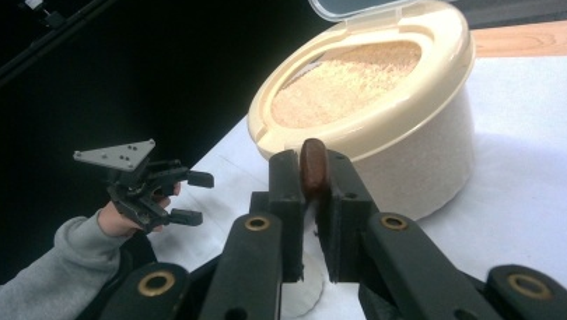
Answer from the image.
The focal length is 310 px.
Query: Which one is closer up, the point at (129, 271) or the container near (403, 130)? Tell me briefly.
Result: The container near (403, 130) is nearer.
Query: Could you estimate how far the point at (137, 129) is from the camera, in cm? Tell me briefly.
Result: Close to 113.2 cm.
